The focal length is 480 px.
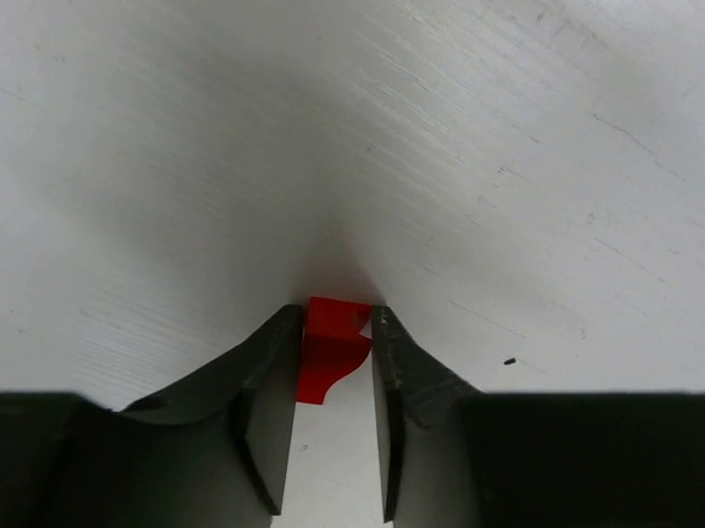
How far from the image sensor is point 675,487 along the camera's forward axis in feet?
0.097

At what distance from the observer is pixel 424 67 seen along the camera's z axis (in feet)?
0.345

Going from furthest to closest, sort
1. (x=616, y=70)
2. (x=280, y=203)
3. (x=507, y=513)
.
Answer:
(x=280, y=203), (x=616, y=70), (x=507, y=513)

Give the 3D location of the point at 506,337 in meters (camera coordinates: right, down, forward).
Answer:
(0.050, 0.024, 0.155)

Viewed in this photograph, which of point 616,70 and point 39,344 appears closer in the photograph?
point 616,70

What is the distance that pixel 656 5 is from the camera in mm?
97

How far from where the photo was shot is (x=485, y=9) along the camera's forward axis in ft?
0.321

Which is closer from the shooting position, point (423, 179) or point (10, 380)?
point (423, 179)

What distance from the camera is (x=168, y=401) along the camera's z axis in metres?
0.074

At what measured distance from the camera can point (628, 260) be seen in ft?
0.443

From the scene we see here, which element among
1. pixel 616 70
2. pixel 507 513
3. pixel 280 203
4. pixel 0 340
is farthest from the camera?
pixel 0 340

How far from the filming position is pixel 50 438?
0.108 feet

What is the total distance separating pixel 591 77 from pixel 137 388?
17.2 cm

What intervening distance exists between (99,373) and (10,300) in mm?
39

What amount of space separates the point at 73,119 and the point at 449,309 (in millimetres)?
113

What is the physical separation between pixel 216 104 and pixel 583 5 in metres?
0.082

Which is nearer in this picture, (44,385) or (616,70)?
(616,70)

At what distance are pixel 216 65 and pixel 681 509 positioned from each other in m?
0.109

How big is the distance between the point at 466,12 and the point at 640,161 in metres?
0.058

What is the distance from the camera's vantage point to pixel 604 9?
97 mm

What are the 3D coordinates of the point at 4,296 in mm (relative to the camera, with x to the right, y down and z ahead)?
(-109, 10, 149)

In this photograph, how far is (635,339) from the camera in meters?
0.154

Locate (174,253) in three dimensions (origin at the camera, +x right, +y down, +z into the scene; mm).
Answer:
(-51, -3, 137)
